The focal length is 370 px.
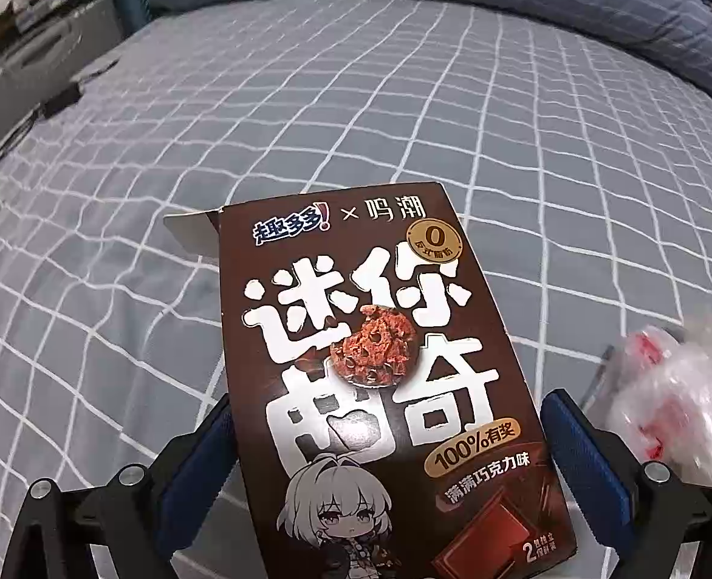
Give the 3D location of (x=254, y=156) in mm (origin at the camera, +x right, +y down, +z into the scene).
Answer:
(-74, -94, 249)

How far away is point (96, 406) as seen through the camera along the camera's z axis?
14.7 centimetres

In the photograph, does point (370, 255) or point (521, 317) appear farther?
point (521, 317)

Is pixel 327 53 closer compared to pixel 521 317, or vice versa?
pixel 521 317

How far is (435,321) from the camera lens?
10.2 cm

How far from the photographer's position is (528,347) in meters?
0.160

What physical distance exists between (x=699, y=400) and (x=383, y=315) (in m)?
0.113

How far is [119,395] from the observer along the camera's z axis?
0.151 m

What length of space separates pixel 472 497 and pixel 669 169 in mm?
359

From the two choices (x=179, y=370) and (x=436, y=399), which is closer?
(x=436, y=399)

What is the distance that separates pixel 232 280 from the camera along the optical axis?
0.109m

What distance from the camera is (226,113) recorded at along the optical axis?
11.67 inches

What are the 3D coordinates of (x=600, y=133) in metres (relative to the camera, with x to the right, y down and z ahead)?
(0.227, -0.151, 0.276)

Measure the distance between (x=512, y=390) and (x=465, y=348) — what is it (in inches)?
0.72

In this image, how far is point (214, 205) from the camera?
22.2 centimetres

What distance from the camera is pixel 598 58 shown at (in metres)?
0.420

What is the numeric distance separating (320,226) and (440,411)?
0.214 feet
